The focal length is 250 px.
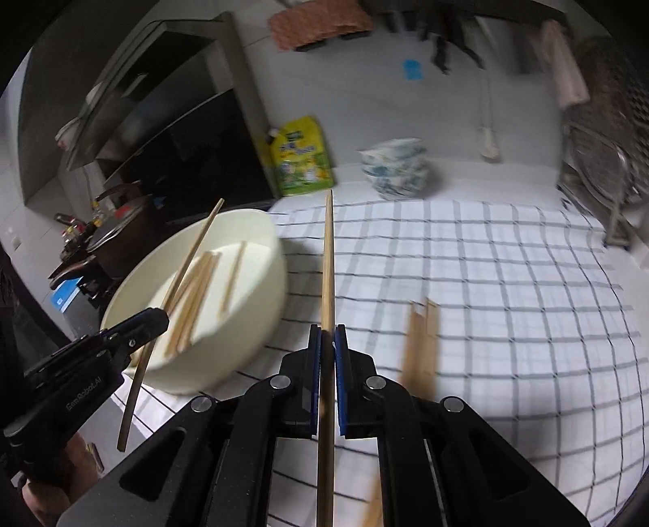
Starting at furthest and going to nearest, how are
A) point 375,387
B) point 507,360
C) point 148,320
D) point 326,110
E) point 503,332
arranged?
point 326,110 > point 503,332 > point 507,360 > point 148,320 > point 375,387

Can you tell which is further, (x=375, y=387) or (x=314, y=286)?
(x=314, y=286)

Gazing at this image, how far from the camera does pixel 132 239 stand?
0.361m

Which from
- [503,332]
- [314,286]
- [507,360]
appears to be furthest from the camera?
[314,286]

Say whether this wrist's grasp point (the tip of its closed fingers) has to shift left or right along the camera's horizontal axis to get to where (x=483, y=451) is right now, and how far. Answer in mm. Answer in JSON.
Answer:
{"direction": "right", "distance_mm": 43}

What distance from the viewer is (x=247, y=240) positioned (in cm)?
38.7

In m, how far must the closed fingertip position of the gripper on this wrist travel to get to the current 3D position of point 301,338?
0.131

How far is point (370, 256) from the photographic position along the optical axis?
326 mm

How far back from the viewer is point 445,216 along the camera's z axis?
33.4 centimetres

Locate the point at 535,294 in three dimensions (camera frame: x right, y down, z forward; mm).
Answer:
(235, 20, 206)

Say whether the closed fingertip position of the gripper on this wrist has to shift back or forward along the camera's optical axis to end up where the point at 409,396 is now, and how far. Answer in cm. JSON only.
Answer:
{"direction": "back", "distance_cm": 6.0}

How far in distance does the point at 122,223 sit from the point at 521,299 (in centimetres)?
61.0

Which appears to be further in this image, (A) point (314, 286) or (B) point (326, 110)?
(B) point (326, 110)

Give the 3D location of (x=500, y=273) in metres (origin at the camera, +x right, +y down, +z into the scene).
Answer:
(0.208, -0.004, 0.245)

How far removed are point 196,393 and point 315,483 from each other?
16.3 cm

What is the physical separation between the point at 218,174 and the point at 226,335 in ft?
1.672

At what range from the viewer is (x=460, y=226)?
320mm

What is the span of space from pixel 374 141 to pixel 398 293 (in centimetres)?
36.6

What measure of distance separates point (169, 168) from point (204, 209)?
0.577ft

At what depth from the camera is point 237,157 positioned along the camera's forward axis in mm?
505

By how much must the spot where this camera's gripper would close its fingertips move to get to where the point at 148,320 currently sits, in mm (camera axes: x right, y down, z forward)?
(-120, -7, 5)

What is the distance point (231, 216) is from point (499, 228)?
41.1 cm

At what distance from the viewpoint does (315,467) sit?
153 millimetres

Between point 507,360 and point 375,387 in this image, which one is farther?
point 507,360

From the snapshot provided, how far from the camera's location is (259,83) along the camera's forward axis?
1.433 ft

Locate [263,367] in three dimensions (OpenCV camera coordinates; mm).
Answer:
(-63, 93, 237)

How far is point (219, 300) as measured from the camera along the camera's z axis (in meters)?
0.300
